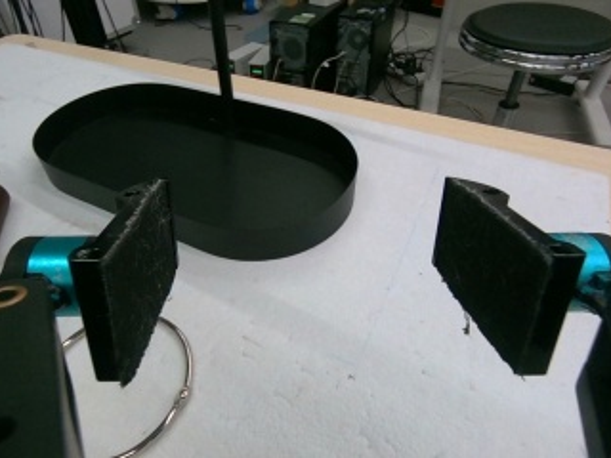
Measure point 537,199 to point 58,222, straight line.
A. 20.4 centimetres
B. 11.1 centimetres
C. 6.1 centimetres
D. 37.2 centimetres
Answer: D.
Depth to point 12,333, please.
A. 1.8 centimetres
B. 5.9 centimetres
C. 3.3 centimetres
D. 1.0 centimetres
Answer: B.
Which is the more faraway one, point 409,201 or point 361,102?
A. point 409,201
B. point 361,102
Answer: B.
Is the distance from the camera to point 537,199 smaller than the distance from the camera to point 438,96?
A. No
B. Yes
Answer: B.
